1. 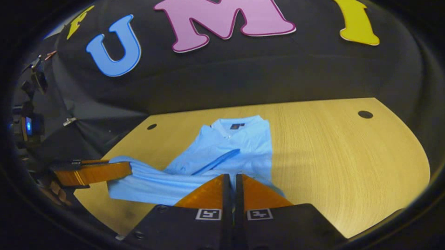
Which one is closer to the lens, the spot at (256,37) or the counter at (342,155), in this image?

Should be the counter at (342,155).

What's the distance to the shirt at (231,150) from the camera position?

The shirt at (231,150) sits about 35.9 centimeters away.

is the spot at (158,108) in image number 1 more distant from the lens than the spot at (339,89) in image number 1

yes

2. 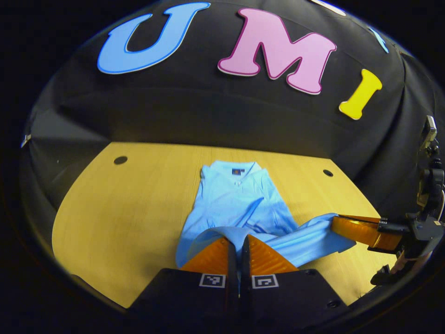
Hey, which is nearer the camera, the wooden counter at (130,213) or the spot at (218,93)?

the wooden counter at (130,213)

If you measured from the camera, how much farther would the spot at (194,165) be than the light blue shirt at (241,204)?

The spot at (194,165) is 11.6 centimeters farther back.

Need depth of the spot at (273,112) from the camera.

The camera is 43.6 centimeters from the spot at (273,112).

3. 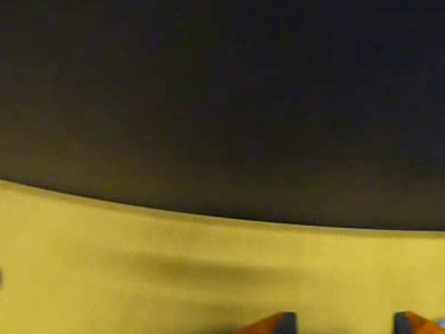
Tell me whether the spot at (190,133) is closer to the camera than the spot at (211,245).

yes

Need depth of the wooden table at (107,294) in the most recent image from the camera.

I'd estimate 21.9 centimeters.

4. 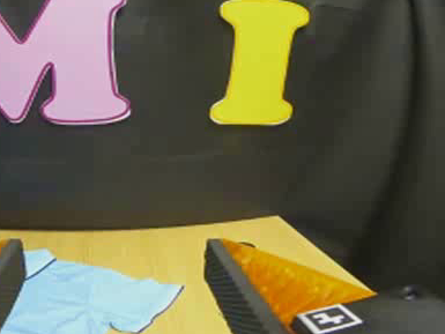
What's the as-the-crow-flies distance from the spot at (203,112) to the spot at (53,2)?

Just about 35.4 centimeters.

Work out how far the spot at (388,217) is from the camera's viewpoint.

It's roughly 83.4 centimeters from the lens.

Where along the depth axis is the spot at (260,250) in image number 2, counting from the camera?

Close to 10.3 centimeters.

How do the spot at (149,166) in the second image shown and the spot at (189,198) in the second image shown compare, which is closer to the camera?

The spot at (189,198) in the second image shown, by the look of it.

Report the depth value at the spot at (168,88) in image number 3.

16.1 centimeters.

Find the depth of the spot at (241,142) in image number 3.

I'd say 18.4 centimeters.

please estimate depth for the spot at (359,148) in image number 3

Roughly 16.8 centimeters.

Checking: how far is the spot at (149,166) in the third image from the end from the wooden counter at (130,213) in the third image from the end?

19.6 centimeters

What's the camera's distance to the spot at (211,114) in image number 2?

About 43.6 centimeters.

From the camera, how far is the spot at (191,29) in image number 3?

13.1 centimeters, roughly.

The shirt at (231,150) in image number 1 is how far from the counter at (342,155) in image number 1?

Roughly 30.0 centimeters.

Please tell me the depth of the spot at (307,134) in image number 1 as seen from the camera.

Around 34.7 centimeters.

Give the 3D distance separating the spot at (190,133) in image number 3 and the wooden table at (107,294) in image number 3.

Around 13.2 centimeters.

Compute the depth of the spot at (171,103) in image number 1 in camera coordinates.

Looks like 63.7 centimeters.

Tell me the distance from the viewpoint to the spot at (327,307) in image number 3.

The spot at (327,307) in image number 3 sits about 19.8 centimeters away.

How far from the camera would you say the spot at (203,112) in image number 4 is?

Its depth is about 66.4 centimeters.

